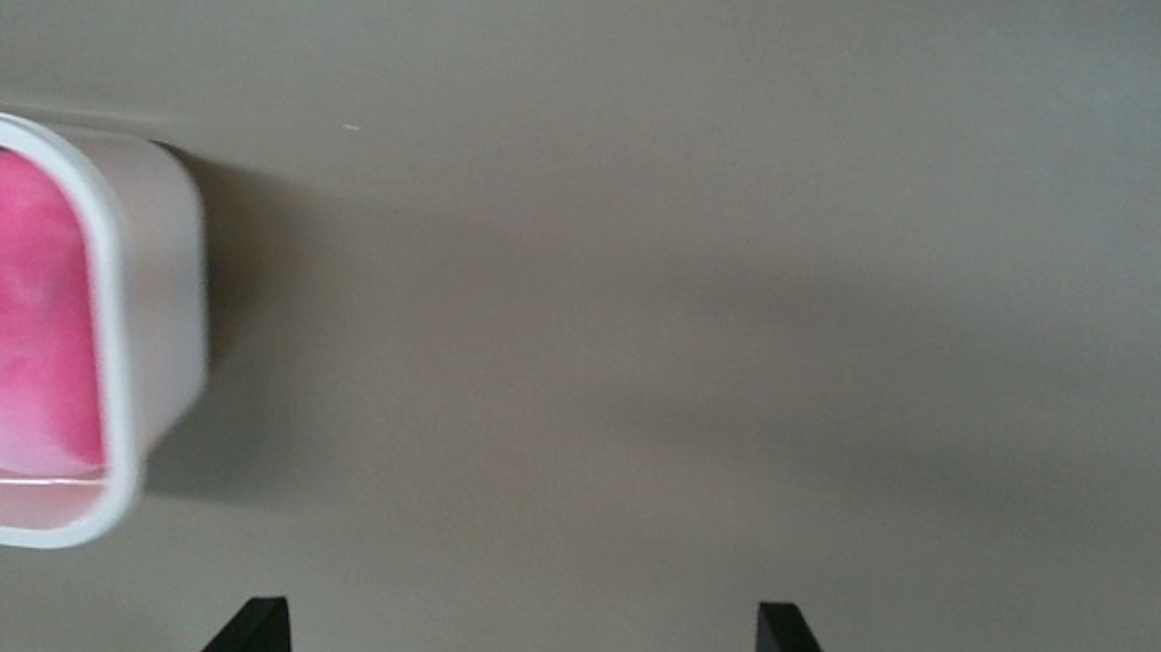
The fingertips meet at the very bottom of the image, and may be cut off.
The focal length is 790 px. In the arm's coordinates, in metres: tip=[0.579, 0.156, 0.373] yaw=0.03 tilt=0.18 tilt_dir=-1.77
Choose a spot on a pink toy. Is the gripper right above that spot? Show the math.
Pink toy: at (11, 311)
Going straight down, the gripper lands at: (586, 260)
Error right in the image ≈ -0.321 m
Error up in the image ≈ -0.007 m
Image right, in the arm's axes = (cos(yaw), sin(yaw)) = (cos(0.03), sin(0.03)) = (1.000, 0.030)
Image up, in the arm's axes = (-sin(yaw), cos(yaw)) = (-0.030, 1.000)
Move = error right × image right + error up × image up = -0.321 × (1.000, 0.030) + (-0.007) × (-0.030, 1.000) = (-0.321, -0.017) m
New position = tip + move = (0.579, 0.156) + (-0.321, -0.017) = (0.258, 0.139) m
Distance to move = √((-0.321)² + (-0.017)²) = 0.321 m
Lined up (within 0.02 m)? 0.321 ≥ 0.02, so no
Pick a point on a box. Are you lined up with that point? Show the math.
Box: at (133, 332)
Going straight down, the gripper lands at: (586, 260)
Error right in the image ≈ -0.242 m
Error up in the image ≈ -0.015 m
Image right, in the arm's axes = (cos(yaw), sin(yaw)) = (cos(0.03), sin(0.03)) = (1.000, 0.030)
Image up, in the arm's axes = (-sin(yaw), cos(yaw)) = (-0.030, 1.000)
Move = error right × image right + error up × image up = -0.242 × (1.000, 0.030) + (-0.015) × (-0.030, 1.000) = (-0.242, -0.022) m
New position = tip + move = (0.579, 0.156) + (-0.242, -0.022) = (0.337, 0.134) m
Distance to move = √((-0.242)² + (-0.022)²) = 0.243 m
Lined up (within 0.02 m)? 0.243 ≥ 0.02, so no
